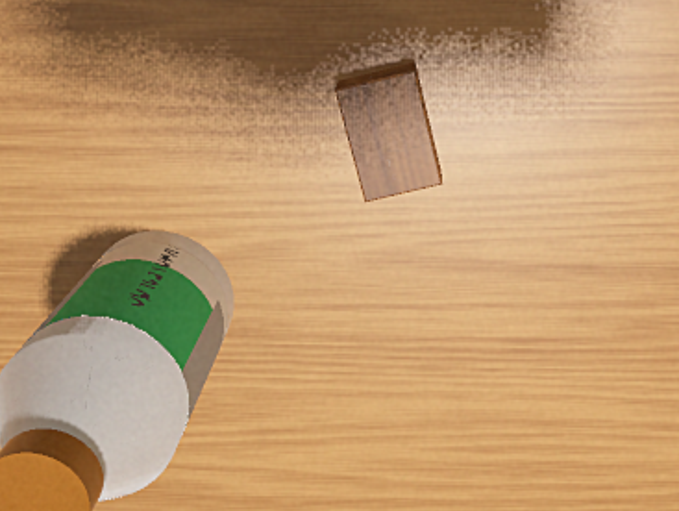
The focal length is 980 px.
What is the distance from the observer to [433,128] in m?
0.375

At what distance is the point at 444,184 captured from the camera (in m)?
0.382

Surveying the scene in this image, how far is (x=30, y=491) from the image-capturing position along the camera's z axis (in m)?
0.268

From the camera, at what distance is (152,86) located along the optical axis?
37.8cm

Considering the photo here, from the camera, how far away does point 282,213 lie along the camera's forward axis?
0.391m

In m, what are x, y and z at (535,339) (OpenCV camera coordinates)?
(0.081, 0.035, 0.401)

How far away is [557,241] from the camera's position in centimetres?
38.7

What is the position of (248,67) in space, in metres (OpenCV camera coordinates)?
(-0.034, -0.070, 0.373)

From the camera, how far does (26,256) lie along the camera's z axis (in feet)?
1.328

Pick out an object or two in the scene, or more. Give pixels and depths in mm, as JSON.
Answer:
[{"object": "block", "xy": [389, 132], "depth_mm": 356}, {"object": "bottle", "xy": [104, 387], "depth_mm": 292}]

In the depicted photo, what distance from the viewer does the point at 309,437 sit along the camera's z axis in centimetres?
42.4
